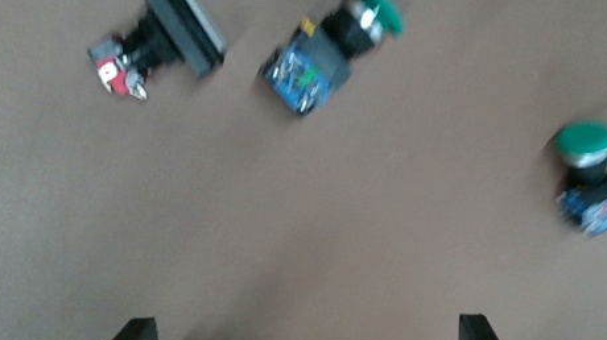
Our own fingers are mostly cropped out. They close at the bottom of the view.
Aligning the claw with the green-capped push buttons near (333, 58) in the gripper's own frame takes 1cm right and 9cm up.
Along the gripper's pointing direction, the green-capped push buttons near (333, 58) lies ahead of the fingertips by 12cm.
